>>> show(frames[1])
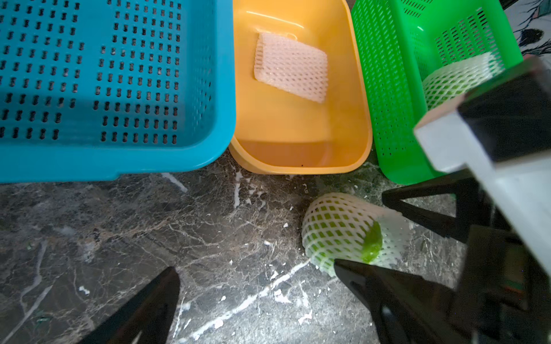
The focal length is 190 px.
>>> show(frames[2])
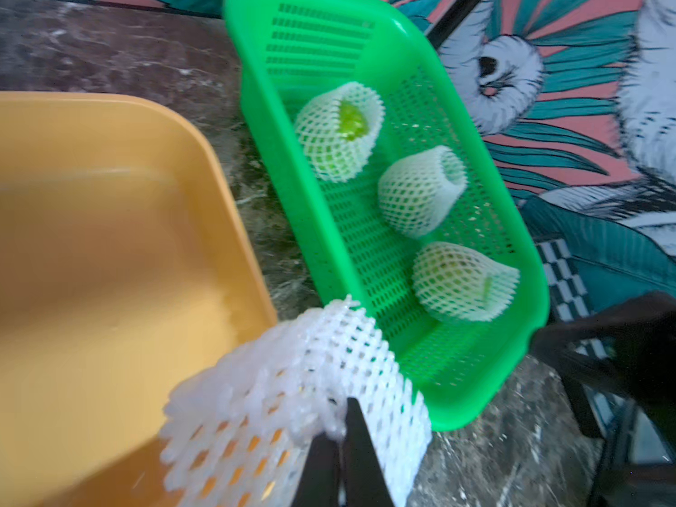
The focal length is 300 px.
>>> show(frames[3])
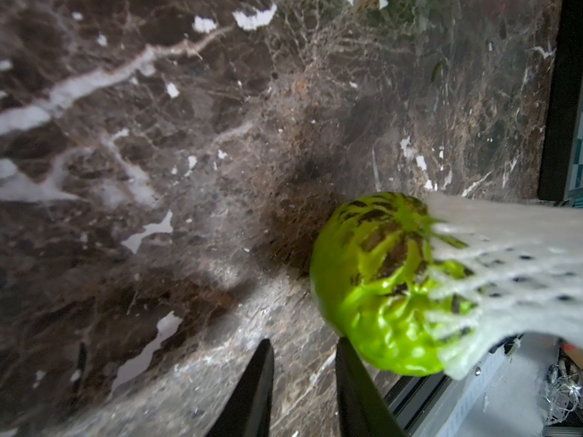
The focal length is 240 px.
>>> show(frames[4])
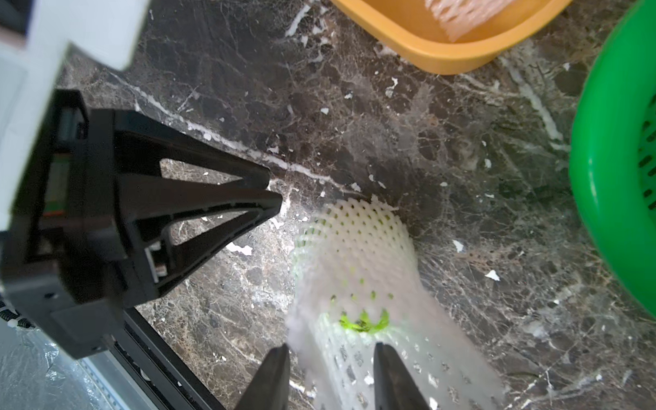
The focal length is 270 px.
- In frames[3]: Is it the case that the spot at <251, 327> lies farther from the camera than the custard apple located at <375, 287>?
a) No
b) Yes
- b
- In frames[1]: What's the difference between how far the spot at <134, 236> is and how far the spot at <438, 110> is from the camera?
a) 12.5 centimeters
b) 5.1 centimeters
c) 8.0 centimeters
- c
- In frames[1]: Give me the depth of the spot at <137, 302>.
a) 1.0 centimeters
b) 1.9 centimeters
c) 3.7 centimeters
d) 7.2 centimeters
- d
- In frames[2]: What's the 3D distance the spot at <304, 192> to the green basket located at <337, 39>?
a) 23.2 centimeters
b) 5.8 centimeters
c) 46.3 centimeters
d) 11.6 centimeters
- a
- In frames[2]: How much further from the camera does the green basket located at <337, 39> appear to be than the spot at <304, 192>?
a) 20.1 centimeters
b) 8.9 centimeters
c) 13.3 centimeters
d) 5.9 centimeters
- c
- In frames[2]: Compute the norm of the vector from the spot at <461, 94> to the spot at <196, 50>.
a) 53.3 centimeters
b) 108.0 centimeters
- a
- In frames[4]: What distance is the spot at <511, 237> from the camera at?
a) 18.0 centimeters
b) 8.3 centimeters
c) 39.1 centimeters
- a
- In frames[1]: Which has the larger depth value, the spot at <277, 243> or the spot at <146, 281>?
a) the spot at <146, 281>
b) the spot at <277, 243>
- b
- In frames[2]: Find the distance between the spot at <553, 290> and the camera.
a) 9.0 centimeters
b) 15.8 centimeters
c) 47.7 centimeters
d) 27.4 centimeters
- c
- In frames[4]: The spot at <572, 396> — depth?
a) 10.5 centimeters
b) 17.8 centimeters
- b
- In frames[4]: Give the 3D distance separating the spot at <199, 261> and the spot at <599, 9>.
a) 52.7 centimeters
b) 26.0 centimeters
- b
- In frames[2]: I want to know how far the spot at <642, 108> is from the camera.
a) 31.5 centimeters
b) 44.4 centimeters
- b
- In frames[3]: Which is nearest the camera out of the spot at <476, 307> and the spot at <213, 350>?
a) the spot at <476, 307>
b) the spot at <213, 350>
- a
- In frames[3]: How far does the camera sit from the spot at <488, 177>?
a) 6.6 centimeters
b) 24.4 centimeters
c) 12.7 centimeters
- b
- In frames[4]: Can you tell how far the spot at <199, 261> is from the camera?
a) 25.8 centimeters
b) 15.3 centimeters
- b
